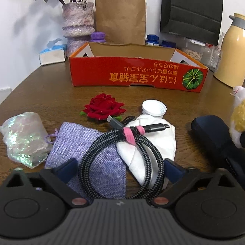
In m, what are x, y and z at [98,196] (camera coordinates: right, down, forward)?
(-0.023, 0.068, 0.117)

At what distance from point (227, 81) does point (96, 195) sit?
56.9 cm

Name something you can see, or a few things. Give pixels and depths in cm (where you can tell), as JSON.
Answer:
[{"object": "crumpled white cloth", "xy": [163, 142], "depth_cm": 16.5}, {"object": "red fabric rose", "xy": [104, 107], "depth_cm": 19.7}, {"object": "purple cloth pouch", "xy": [76, 143], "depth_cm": 16.1}, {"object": "coiled braided cable", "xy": [121, 162]}, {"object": "cup", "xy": [154, 109], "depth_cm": 22.2}, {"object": "red cardboard box", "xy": [136, 73], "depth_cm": 29.0}]

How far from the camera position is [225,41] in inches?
14.25

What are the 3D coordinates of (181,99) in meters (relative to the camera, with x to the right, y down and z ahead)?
(0.131, -0.053, 0.291)

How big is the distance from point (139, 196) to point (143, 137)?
0.064 meters

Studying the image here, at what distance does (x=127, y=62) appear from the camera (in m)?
0.270

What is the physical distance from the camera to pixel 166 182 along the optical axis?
131 millimetres

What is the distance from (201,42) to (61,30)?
2.079 ft

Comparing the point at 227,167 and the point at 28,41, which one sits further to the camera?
the point at 28,41

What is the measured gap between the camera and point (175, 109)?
10.15 inches

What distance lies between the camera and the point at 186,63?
14.86 inches

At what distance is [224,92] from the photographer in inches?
14.37

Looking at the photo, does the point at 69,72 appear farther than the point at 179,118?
Yes

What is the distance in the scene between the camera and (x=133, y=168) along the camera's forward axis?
14.2 centimetres

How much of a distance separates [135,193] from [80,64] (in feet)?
0.845

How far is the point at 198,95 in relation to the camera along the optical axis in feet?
1.033

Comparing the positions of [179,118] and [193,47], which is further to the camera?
[193,47]
